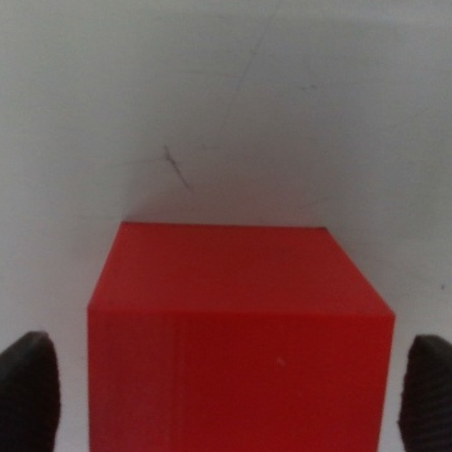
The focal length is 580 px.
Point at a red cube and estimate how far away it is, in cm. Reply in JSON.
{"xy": [242, 319], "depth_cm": 9.5}
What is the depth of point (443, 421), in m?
0.101
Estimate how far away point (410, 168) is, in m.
0.142
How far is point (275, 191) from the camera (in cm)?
14.1
